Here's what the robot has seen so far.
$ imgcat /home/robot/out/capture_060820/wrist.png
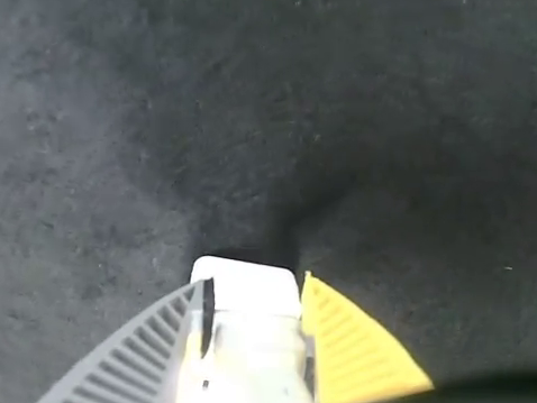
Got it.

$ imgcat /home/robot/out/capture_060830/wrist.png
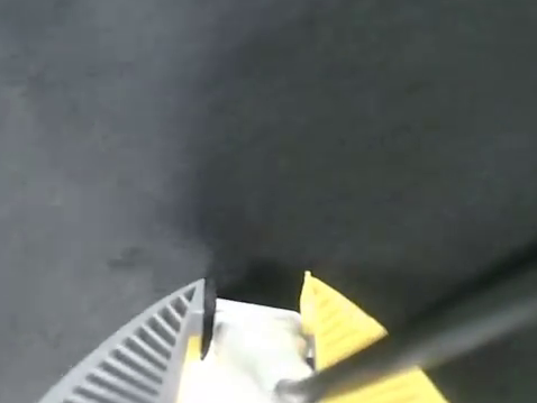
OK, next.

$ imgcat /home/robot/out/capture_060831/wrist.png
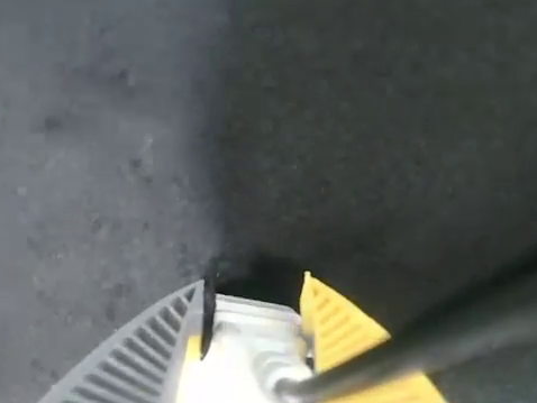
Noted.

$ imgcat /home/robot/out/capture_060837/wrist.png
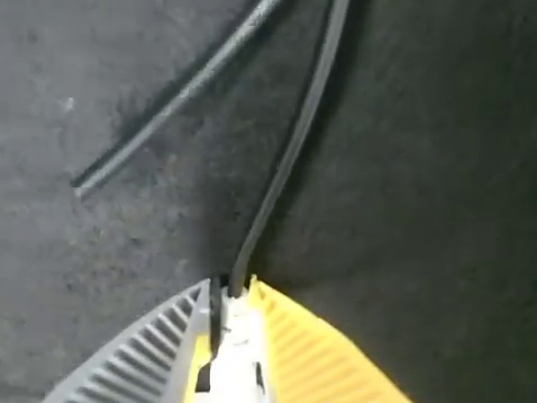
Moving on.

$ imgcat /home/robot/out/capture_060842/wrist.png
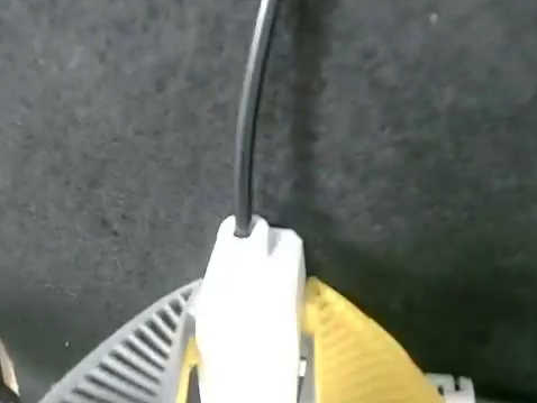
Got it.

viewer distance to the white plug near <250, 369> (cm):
10.8
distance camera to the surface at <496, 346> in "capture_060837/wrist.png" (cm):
13.4
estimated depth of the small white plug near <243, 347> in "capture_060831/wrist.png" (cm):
11.3
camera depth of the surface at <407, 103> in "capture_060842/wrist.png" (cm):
9.0
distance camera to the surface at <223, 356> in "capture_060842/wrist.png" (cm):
10.8
